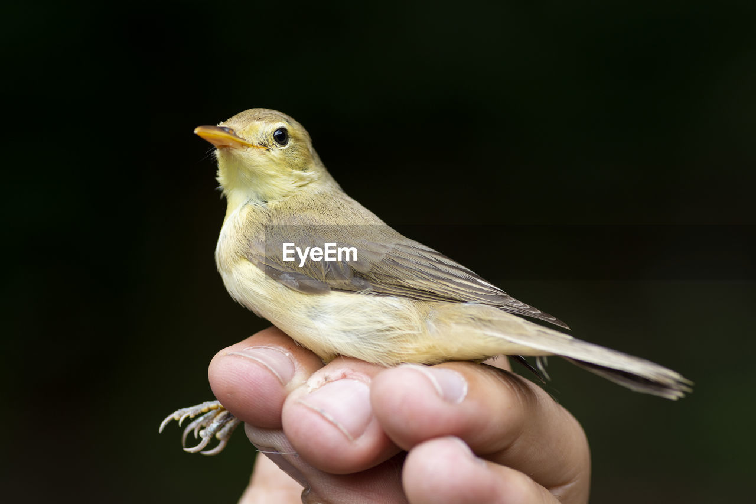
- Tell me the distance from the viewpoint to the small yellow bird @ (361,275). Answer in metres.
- 0.146 metres
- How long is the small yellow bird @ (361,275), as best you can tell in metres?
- 0.128 metres
